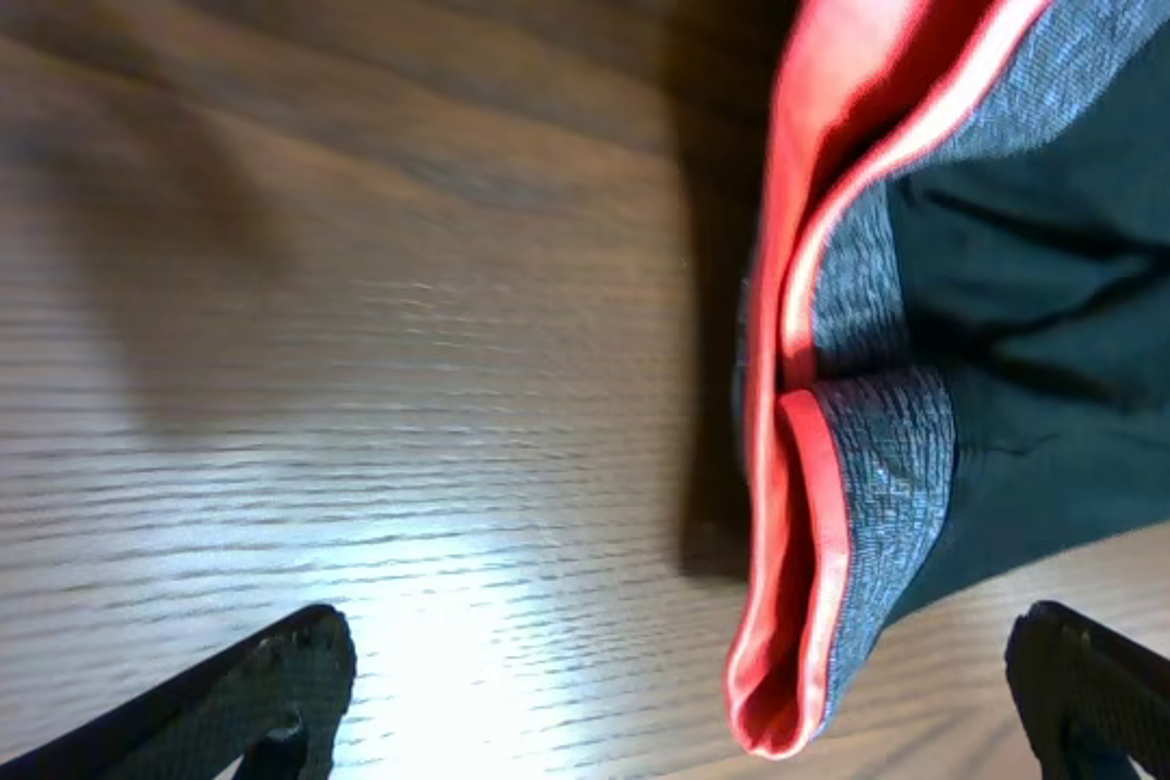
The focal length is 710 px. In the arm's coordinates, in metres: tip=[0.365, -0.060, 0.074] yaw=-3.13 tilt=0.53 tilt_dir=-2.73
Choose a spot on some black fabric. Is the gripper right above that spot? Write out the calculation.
Black fabric: at (1138, 258)
Where the gripper would land: (510, 451)
Error right in the image ≈ 0.201 m
Error up in the image ≈ 0.043 m
Image right, in the arm's axes = (cos(yaw), sin(yaw)) = (cos(-3.13), sin(-3.13)) = (-1.000, -0.012)
Image up, in the arm's axes = (-sin(yaw), cos(yaw)) = (0.012, -1.000)
Move = error right * image right + error up * image up = 0.201 * (-1.000, -0.012) + 0.043 * (0.012, -1.000) = (-0.200, -0.045) m
Goal = tip + move = (0.365, -0.060) + (-0.200, -0.045) = (0.165, -0.105) m
Distance to move = sqrt((-0.200)^2 + (-0.045)^2) = 0.205 m
Lined up (within 0.02 m)? 0.205 >= 0.02, so no
